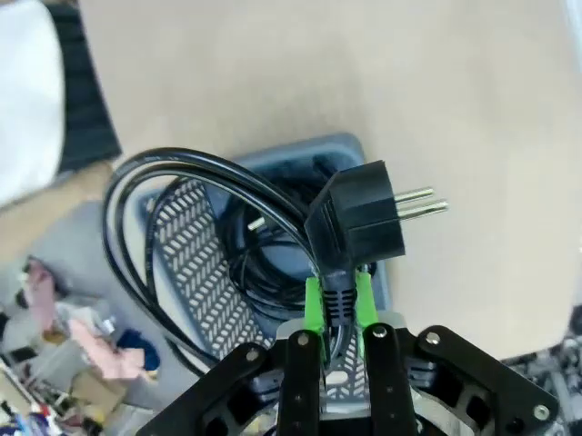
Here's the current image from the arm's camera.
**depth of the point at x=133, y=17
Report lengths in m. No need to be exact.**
Roughly 0.33 meters

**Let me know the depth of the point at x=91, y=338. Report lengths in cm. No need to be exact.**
Roughly 194 centimeters

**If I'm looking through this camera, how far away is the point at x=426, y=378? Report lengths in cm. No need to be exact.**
Roughly 10 centimeters

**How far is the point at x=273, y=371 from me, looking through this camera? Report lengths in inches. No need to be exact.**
Roughly 4 inches

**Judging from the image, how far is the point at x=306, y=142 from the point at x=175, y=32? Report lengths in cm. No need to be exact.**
Roughly 21 centimeters

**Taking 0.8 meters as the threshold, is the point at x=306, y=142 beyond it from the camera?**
No

